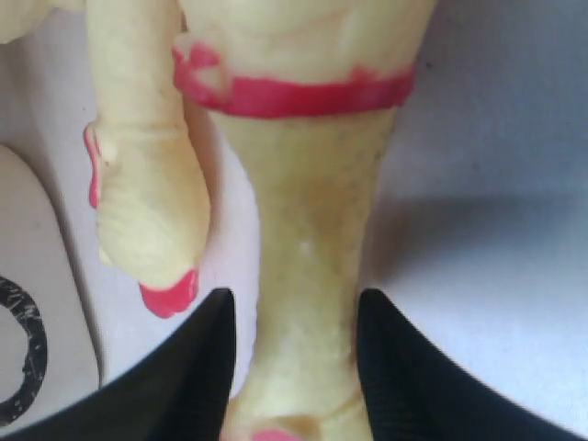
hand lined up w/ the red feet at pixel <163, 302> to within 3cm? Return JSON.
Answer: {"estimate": false}
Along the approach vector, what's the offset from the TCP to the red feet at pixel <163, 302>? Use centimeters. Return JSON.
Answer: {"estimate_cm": 3.9}
